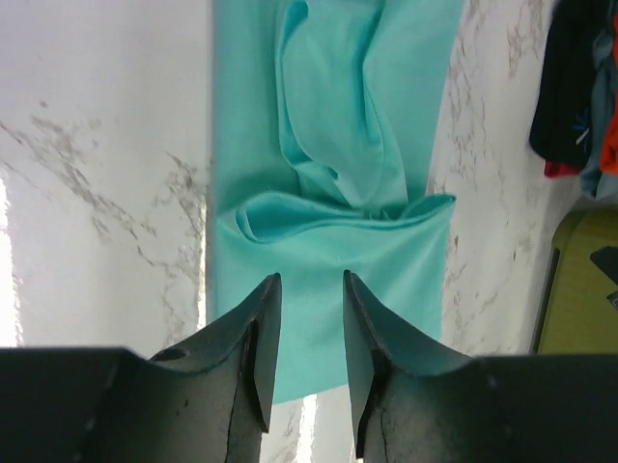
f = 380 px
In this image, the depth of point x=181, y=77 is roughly 237 millimetres.
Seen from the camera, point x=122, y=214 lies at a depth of 240 millimetres.
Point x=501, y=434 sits 30 millimetres from the camera.
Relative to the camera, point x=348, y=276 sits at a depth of 136 millimetres.
